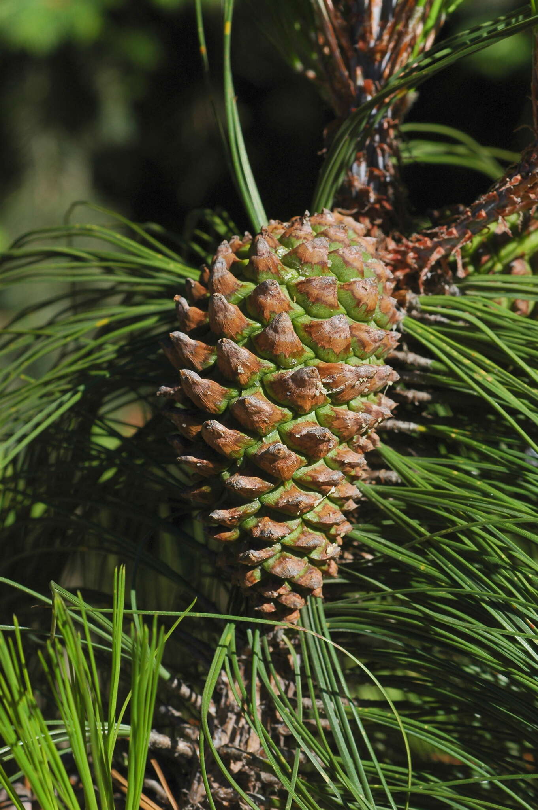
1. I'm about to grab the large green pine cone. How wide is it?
7.6 cm.
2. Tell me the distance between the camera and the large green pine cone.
29.8 cm.
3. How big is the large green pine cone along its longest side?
13.0 cm.
